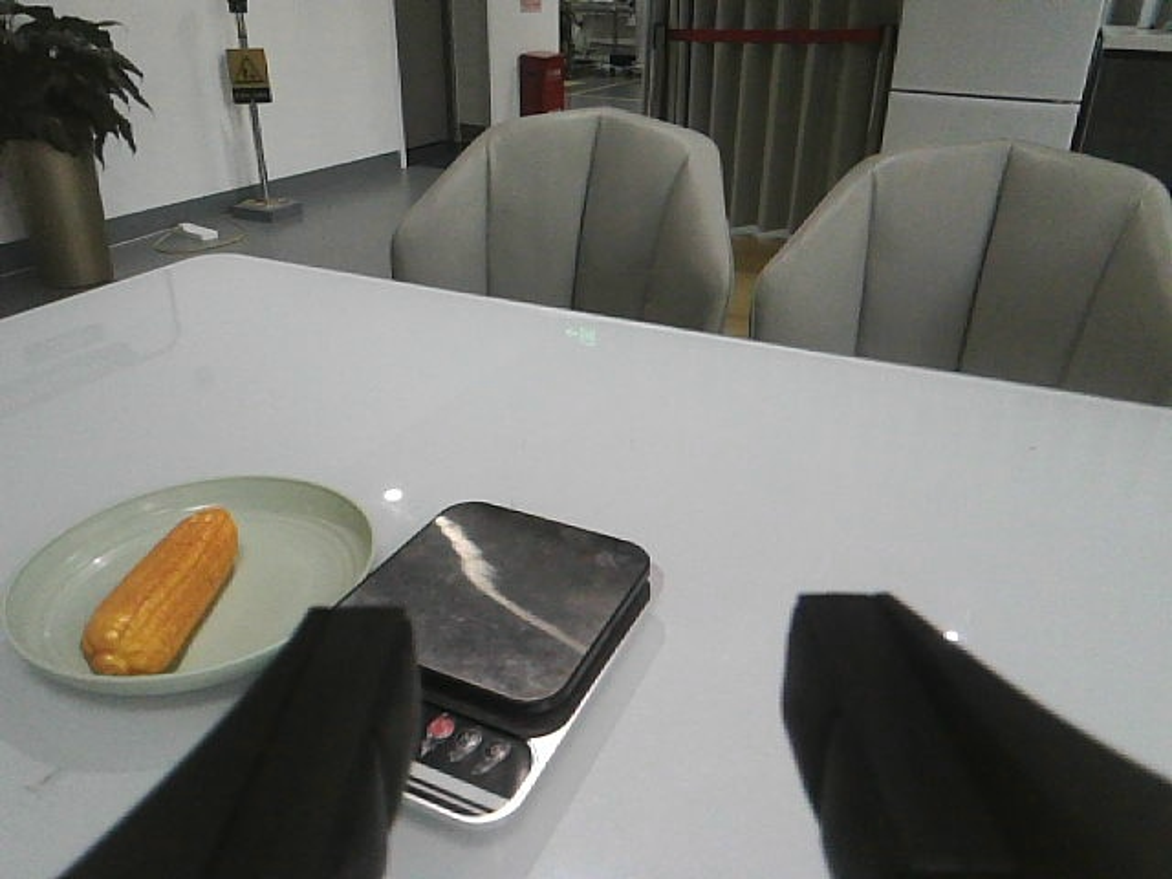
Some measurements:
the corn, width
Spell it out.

four centimetres

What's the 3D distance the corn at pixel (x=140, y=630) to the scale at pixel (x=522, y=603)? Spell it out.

nineteen centimetres

